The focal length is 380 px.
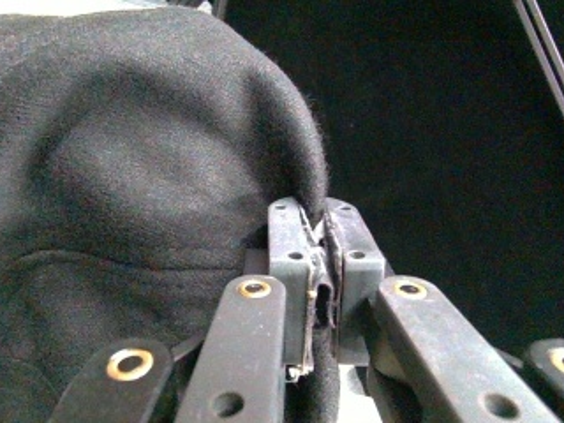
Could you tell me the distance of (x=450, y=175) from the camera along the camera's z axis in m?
1.054

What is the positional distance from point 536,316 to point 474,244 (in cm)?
23.0

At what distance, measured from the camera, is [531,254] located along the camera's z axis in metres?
0.965

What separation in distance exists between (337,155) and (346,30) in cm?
38.5

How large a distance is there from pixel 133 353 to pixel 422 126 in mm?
1132

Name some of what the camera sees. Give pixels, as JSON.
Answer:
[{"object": "black cloth", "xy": [106, 185]}]

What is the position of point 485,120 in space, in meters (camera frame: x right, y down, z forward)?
(0.514, -0.229, 0.967)

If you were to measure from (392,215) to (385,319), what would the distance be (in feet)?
3.818

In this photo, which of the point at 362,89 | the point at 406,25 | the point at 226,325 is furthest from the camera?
the point at 362,89

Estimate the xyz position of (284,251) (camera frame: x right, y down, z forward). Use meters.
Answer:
(0.001, 0.009, 0.086)

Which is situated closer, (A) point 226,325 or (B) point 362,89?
(A) point 226,325

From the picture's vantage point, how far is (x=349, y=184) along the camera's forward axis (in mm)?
1266

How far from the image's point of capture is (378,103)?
114.9cm

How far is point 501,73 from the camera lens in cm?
92.2

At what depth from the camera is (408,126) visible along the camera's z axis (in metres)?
1.102

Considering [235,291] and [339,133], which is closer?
[235,291]

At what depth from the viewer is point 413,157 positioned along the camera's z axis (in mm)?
1112

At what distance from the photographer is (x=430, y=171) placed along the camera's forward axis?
108.6 cm
